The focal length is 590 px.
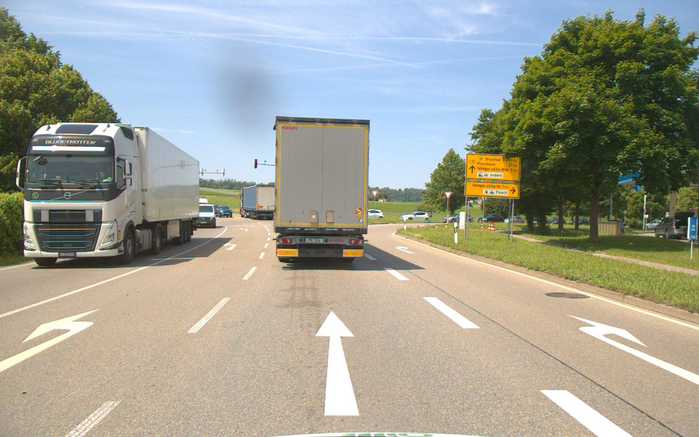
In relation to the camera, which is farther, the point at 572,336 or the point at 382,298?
the point at 382,298

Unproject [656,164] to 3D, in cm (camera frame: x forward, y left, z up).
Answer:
(2621, -1342, 217)

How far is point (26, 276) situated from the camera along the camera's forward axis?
1396 cm

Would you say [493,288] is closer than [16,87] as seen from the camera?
Yes

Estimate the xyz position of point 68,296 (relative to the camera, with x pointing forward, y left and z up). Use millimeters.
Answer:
(10562, 5156, -1402)

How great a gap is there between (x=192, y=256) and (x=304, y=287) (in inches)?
351

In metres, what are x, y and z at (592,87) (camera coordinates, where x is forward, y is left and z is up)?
(28.39, -11.45, 5.84)

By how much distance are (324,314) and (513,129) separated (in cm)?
2469

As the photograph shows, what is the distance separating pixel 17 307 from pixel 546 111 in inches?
979

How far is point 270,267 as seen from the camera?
16.3 metres

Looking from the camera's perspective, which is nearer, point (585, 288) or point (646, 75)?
point (585, 288)

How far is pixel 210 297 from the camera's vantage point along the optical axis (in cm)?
1058

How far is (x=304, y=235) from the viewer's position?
19061 mm

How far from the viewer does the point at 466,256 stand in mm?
22174

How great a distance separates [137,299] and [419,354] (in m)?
5.88

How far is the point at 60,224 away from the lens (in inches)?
631

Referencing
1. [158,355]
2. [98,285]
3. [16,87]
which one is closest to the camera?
[158,355]

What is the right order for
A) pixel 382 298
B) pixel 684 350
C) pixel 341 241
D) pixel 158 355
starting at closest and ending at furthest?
pixel 158 355 → pixel 684 350 → pixel 382 298 → pixel 341 241

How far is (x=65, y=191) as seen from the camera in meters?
16.0

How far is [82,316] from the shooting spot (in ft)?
28.1

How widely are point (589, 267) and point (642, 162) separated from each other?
562 inches

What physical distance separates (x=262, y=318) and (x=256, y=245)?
18601 mm

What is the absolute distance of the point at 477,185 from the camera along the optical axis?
29344 mm
